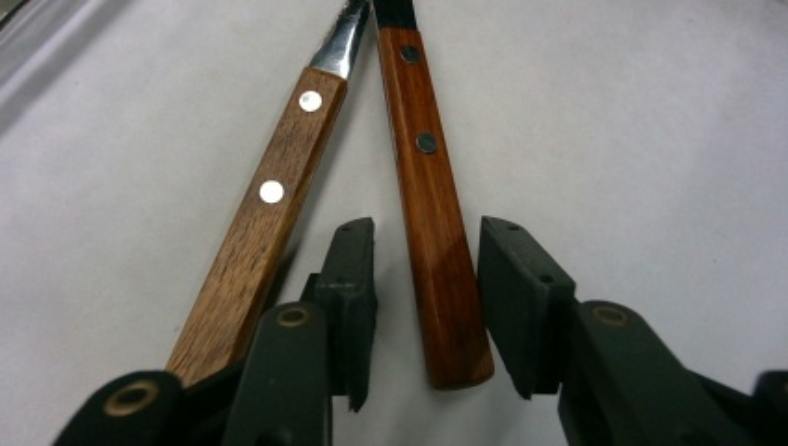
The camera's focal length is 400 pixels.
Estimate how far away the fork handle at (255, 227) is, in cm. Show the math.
Real size ≈ 1.4 cm
Edges: (234, 218), (285, 241)
Size in pixels = √((285 − 234)² + (241 − 218)²) = 56 px
Distance = focal length × real size / size in pixels = 400 × 1.4 / 56 = 10.0 cm
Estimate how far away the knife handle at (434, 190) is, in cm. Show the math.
Real size ≈ 1.4 cm
Edges: (402, 197), (454, 187)
Size in pixels = √((454 − 402)² + (197 − 187)²) = 53 px
Distance = focal length × real size / size in pixels = 400 × 1.4 / 53 = 10.6 cm
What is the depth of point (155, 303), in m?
0.108
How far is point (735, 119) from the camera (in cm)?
12.3
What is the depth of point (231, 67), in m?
0.124
